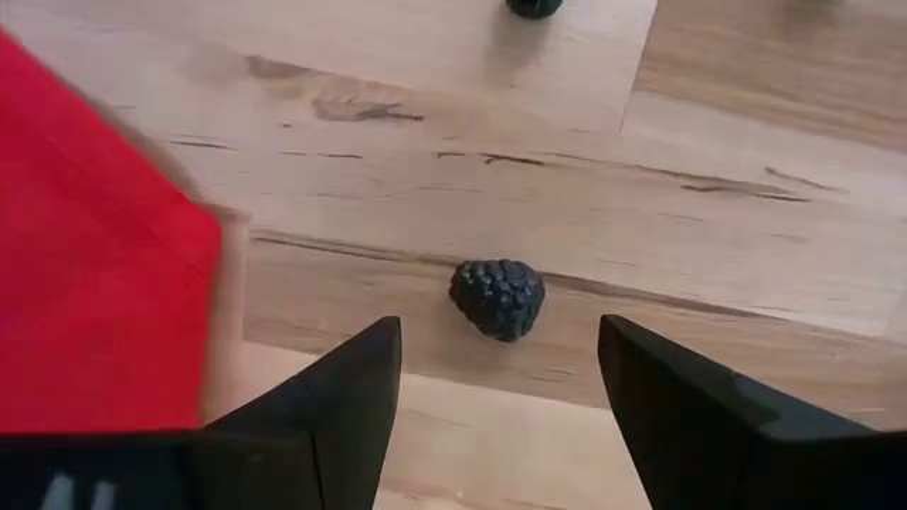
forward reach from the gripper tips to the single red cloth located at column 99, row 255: 2 cm.
